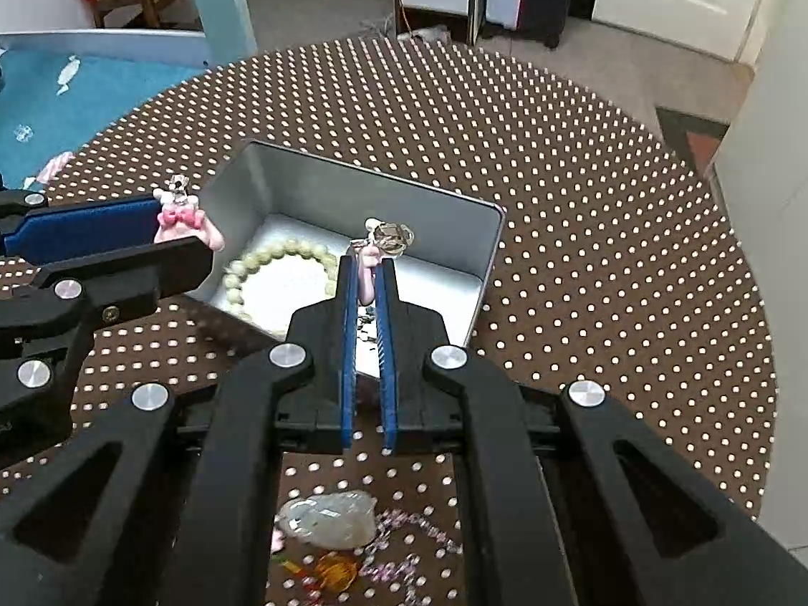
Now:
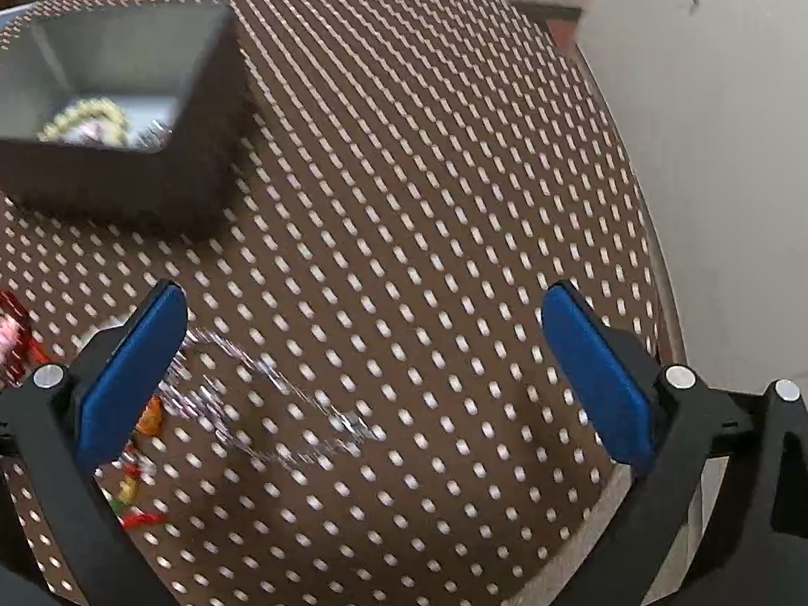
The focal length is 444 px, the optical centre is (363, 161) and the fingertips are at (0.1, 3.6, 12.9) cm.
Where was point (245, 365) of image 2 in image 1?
[443, 546]
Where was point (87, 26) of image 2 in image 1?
[301, 159]
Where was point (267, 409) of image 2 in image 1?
[454, 581]
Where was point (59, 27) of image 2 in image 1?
[269, 149]
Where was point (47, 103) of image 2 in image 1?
[247, 221]
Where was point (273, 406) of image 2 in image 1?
[461, 581]
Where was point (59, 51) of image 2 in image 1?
[267, 173]
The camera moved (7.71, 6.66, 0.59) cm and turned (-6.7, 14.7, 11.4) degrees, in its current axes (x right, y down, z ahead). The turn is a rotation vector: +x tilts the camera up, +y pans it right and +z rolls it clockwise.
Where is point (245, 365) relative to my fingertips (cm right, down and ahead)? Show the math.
Match in image 1: (443, 546)
Lens distortion: too large to triangulate
Depth ≈ 16.3 cm
Right of the camera ≈ -4.8 cm
Down from the camera ≈ 8.3 cm
Offset = (right, down, depth) - fingertips = (-4.8, 8.3, 16.3) - (0.1, 3.6, 12.9) = (-4.9, 4.7, 3.4) cm
Between the fingers? no
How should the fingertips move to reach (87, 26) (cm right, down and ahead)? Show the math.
Match in image 1: (301, 159)
Lens distortion: too large to triangulate
Depth ≈ 21.3 cm
Right of the camera ≈ -16.1 cm
Down from the camera ≈ -7.9 cm
Offset = (right, down, depth) - fingertips = (-16.1, -7.9, 21.3) - (0.1, 3.6, 12.9) = (-16.2, -11.5, 8.4) cm
Between the fingers? no
